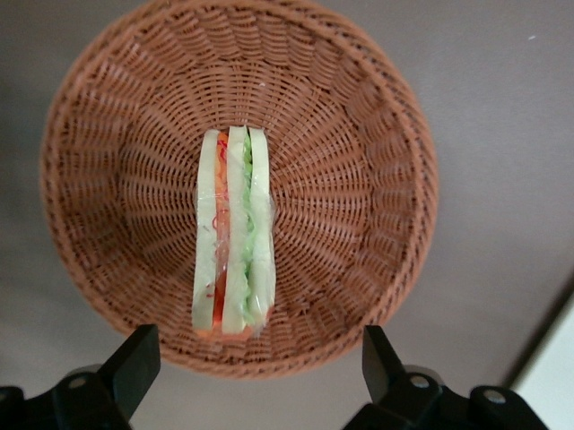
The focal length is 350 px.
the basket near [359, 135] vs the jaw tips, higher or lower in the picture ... higher
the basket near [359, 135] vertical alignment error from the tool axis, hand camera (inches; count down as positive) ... -3.9
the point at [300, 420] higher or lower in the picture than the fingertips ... lower
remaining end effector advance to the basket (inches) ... 5.3
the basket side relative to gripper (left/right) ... right
